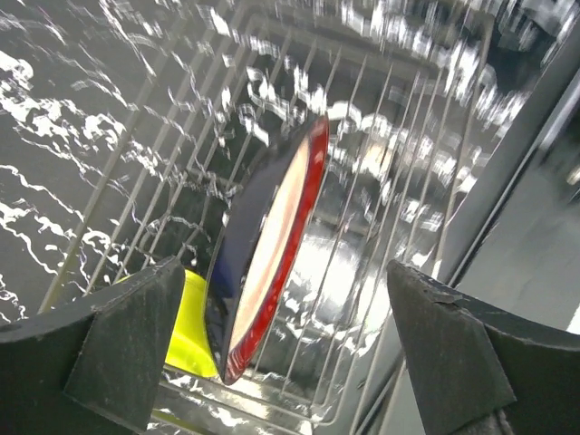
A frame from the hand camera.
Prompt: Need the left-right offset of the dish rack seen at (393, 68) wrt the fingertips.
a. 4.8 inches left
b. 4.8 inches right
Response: b

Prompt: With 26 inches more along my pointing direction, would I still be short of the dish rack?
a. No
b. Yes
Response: a

